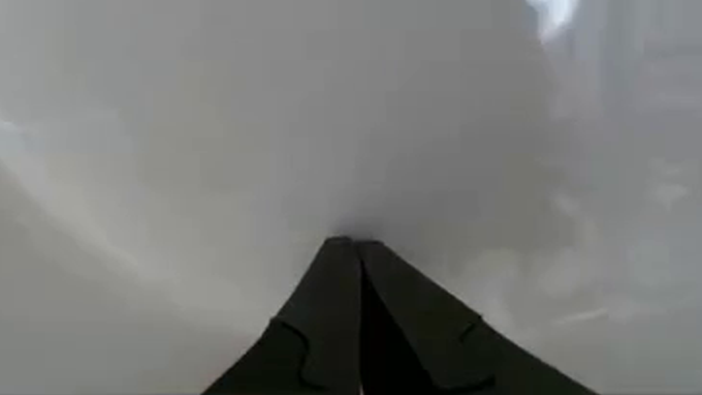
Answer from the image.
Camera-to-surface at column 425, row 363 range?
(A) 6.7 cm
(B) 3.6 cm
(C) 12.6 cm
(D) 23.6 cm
A
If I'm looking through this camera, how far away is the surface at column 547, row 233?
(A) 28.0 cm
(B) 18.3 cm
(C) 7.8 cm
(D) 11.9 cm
D
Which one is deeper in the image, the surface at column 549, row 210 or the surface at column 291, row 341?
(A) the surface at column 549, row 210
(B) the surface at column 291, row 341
A
